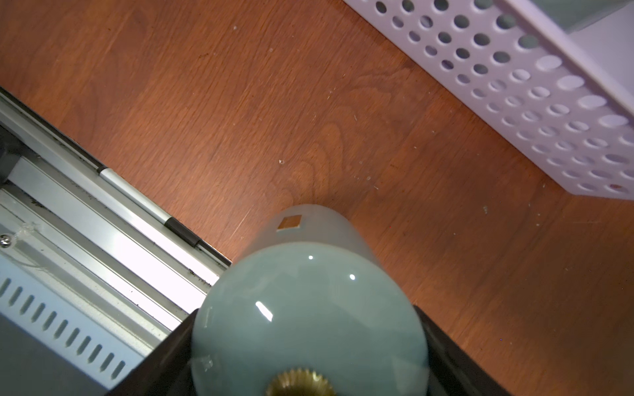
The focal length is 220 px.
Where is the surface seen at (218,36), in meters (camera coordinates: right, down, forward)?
(-0.071, -0.116, 0.175)

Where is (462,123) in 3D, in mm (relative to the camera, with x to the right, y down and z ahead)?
(126, -55, 181)

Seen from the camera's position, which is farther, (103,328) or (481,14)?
(103,328)

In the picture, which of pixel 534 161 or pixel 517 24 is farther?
pixel 534 161

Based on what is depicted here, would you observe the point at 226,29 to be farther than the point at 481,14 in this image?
Yes

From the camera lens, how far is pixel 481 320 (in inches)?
7.55

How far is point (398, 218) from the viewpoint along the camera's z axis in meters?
0.186

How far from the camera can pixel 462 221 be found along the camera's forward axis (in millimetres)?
187

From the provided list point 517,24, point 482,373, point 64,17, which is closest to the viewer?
point 482,373

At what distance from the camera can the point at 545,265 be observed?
190 mm

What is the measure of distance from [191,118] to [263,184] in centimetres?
7.5

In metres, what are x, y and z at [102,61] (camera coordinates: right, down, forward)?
(-0.161, -0.098, 0.174)

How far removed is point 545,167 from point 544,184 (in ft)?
0.066

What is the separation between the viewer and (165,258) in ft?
0.599

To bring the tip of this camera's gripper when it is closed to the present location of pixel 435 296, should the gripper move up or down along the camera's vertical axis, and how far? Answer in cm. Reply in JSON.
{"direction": "down", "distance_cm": 3.0}

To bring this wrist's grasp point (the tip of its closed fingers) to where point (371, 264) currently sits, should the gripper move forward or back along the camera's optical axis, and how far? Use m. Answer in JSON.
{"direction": "back", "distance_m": 0.020}

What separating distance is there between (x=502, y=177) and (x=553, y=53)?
4.10 inches

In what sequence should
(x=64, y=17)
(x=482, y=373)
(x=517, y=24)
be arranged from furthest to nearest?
(x=64, y=17), (x=517, y=24), (x=482, y=373)

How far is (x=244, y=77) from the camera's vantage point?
0.177 meters

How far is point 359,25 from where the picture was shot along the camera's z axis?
176mm

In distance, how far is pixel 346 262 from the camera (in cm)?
7.3

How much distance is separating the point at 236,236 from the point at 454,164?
18.8 centimetres

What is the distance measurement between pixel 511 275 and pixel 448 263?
0.183 ft

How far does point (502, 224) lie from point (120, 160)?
31.9 cm

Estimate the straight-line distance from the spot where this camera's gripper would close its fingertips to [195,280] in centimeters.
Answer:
13.0

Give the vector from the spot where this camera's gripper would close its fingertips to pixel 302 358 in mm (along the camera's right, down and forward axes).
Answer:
(-2, -6, -29)

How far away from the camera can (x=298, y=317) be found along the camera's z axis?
6.8cm
